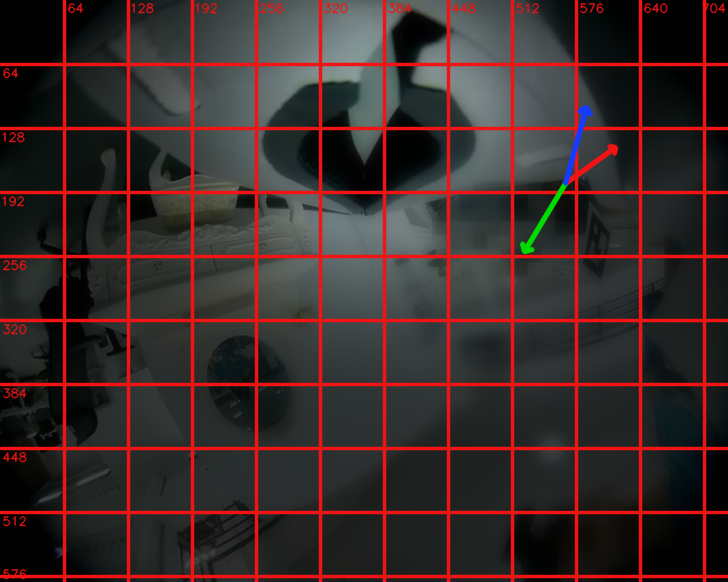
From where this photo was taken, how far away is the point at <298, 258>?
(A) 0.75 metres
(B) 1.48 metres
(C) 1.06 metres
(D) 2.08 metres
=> A
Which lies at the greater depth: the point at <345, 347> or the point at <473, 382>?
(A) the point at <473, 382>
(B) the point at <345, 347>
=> A
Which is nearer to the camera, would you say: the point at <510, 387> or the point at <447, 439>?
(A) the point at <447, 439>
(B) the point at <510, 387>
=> B
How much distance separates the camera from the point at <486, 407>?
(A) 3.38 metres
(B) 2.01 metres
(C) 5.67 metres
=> A
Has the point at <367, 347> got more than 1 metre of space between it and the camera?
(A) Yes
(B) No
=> A
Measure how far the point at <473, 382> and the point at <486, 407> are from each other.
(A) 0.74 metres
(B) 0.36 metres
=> A
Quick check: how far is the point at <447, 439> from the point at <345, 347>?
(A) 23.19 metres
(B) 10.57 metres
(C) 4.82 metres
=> C
